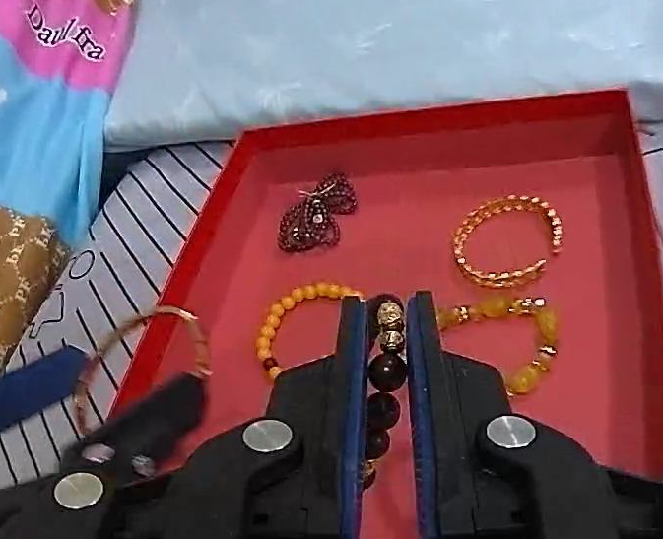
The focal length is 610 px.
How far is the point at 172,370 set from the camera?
12.51 inches

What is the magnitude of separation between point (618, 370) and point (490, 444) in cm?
20.2

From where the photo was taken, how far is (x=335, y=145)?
0.38 meters

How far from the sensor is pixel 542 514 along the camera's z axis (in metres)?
0.07

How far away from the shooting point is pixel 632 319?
26.3cm

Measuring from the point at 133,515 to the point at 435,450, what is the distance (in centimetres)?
4.3

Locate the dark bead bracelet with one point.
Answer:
(390, 370)

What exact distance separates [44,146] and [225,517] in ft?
1.64

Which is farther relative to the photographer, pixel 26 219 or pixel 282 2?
pixel 282 2

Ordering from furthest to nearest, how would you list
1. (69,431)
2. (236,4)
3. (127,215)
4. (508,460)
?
(236,4) → (127,215) → (69,431) → (508,460)

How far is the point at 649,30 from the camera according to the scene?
1.097ft

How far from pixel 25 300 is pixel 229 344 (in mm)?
203

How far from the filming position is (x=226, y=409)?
0.32 meters

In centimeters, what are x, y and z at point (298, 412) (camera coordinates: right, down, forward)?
(-0.5, 2.2, 9.2)

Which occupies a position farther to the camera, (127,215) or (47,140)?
(47,140)

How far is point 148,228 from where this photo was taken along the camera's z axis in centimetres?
43.7

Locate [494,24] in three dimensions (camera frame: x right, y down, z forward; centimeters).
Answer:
(11.4, -17.1, 39.3)

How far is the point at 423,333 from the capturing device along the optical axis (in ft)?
0.36
